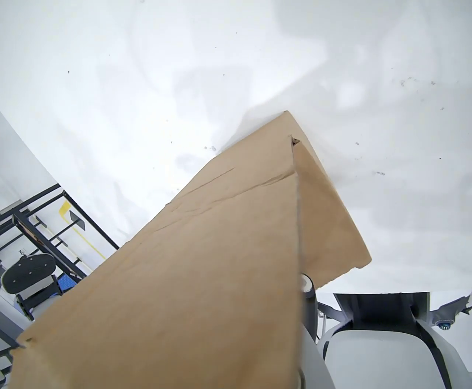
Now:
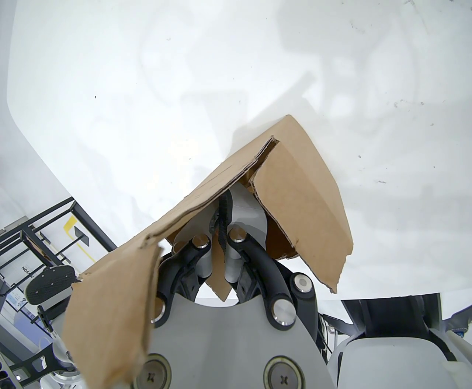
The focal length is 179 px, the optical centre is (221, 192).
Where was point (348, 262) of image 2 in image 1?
hidden
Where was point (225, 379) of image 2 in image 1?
out of view
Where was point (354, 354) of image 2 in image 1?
[340, 344]
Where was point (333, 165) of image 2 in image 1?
[328, 153]
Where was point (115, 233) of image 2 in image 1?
[102, 220]
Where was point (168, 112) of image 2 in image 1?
[147, 89]
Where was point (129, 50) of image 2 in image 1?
[101, 16]
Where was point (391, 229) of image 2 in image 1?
[387, 224]
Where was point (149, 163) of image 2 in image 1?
[131, 146]
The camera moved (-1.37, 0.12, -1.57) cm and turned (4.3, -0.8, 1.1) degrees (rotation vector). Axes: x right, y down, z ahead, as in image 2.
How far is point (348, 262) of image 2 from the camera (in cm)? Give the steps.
Match in image 1: hidden, so can't triangulate
Depth: about 20.1 cm
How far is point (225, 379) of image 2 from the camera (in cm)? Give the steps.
Match in image 1: out of view, so can't triangulate
Depth: about 5.1 cm
